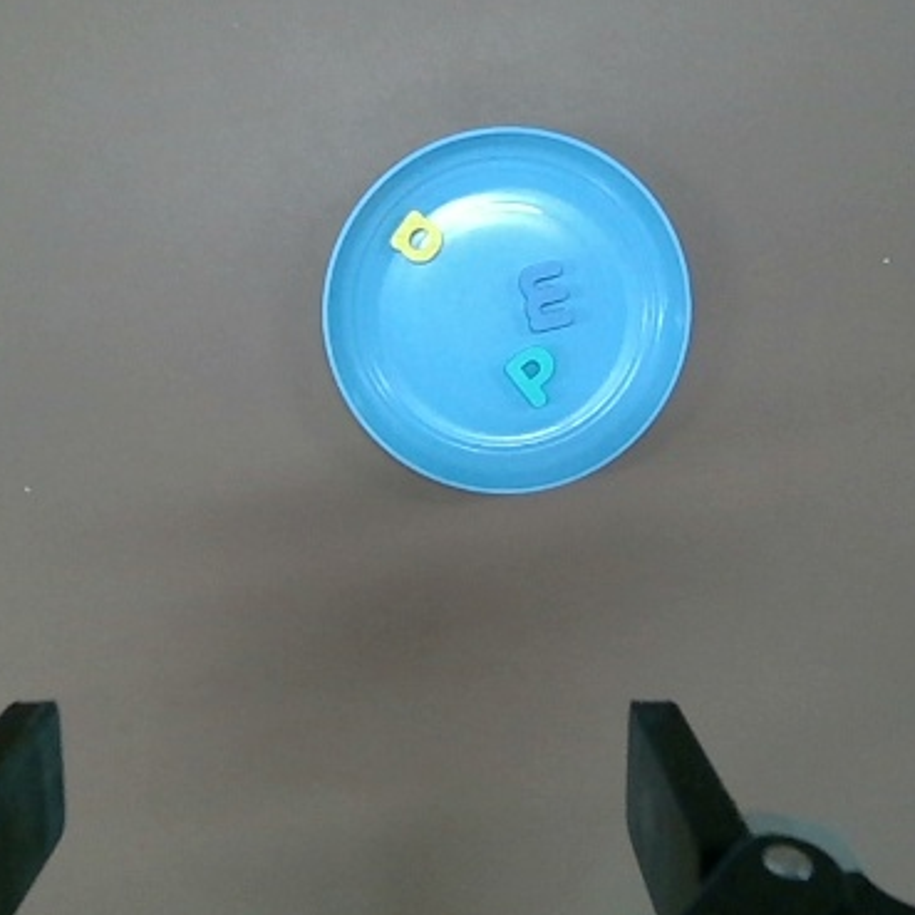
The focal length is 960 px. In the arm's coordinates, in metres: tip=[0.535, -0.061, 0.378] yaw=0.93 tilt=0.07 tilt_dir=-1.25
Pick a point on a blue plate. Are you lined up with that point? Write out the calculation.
Blue plate: pixel (509, 274)
Going straight down, the gripper lands at: (417, 373)
Error right in the image: about 0.052 m
Error up in the image: about 0.054 m
Image right, in the arm's axes = (cos(yaw), sin(yaw)) = (cos(0.93), sin(0.93)) = (0.598, 0.802)
Image up, in the arm's axes = (-sin(yaw), cos(yaw)) = (-0.802, 0.598)
Move = error right * image right + error up * image up = 0.052 * (0.598, 0.802) + 0.054 * (-0.802, 0.598) = (-0.012, 0.074) m
Goal = tip + move = (0.535, -0.061) + (-0.012, 0.074) = (0.523, 0.013) m
Distance to move = sqrt((-0.012)^2 + 0.074^2) = 0.075 m
Lined up (within 0.02 m)? 0.075 >= 0.02, so no
